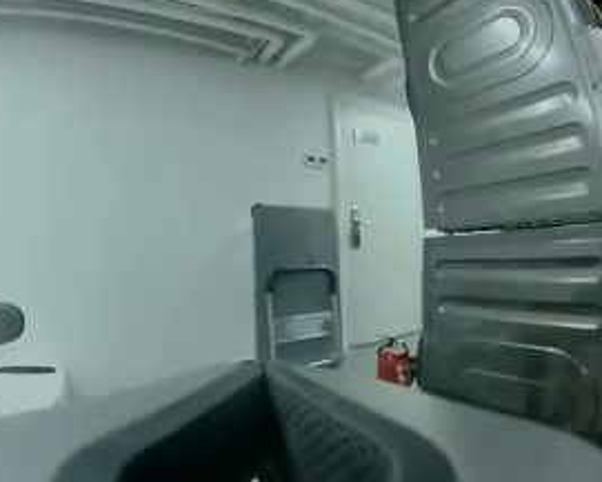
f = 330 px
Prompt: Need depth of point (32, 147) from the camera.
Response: 1.51 m

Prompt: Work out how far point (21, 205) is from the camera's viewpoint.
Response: 1.49 m

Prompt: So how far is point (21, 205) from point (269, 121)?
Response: 1.75 m

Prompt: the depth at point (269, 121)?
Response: 2.36 m

